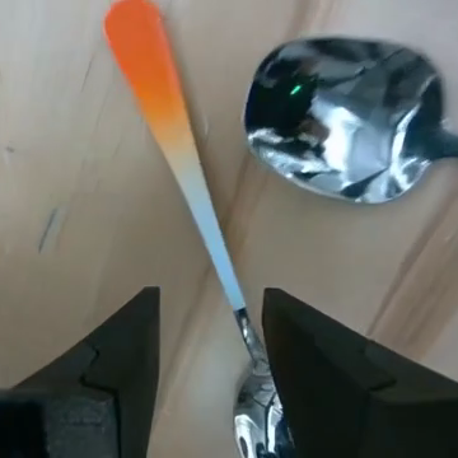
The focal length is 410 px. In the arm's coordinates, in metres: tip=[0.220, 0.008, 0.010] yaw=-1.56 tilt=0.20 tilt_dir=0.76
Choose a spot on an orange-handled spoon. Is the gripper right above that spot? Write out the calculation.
Orange-handled spoon: at (185, 166)
Going straight down, the gripper lands at: (216, 282)
Gap right in the image ≈ -0.011 m
Gap up in the image ≈ 0.035 m
Image right, in the arm's axes = (cos(yaw), sin(yaw)) = (cos(-1.56), sin(-1.56)) = (0.011, -1.000)
Image up, in the arm's axes = (-sin(yaw), cos(yaw)) = (1.000, 0.011)
Move = gap right × image right + gap up × image up = -0.011 × (0.011, -1.000) + 0.035 × (1.000, 0.011) = (0.035, 0.011) m
New position = tip + move = (0.220, 0.008) + (0.035, 0.011) = (0.255, 0.019) m
Length of the move = √(0.035² + 0.011²) = 0.037 m
Lined up (within 0.02 m)? 0.037 ≥ 0.02, so no
